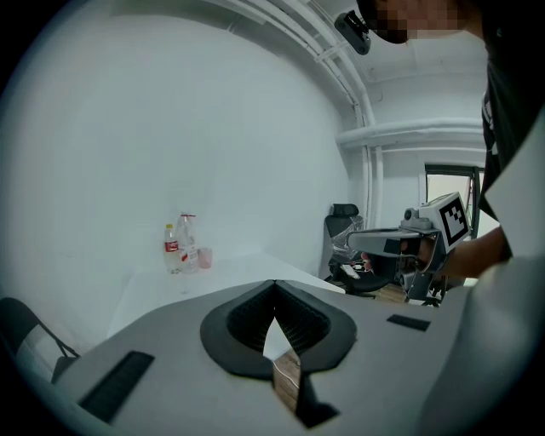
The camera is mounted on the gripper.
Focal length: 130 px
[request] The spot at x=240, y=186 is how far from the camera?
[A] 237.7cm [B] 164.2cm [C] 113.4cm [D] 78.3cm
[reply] [D] 78.3cm
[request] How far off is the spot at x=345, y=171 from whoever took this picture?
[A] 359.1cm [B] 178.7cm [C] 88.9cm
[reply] [B] 178.7cm
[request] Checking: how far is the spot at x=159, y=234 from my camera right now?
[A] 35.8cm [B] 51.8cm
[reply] [B] 51.8cm
